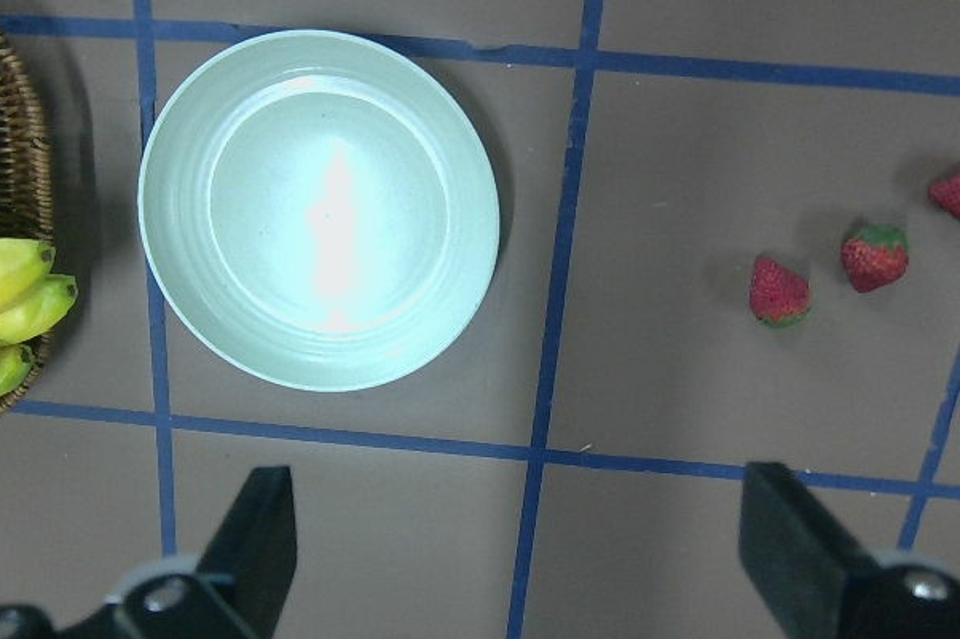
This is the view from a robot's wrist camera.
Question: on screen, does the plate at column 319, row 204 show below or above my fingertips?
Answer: Above.

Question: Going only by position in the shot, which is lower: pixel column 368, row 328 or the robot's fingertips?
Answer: The robot's fingertips.

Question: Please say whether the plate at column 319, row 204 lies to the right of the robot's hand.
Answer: No.

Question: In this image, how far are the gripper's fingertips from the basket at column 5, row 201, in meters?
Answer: 0.392 meters.

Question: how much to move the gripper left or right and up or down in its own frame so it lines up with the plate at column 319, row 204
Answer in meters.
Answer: Left by 0.097 meters, up by 0.036 meters.

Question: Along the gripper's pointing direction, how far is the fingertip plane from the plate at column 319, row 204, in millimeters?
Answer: 270 millimeters.

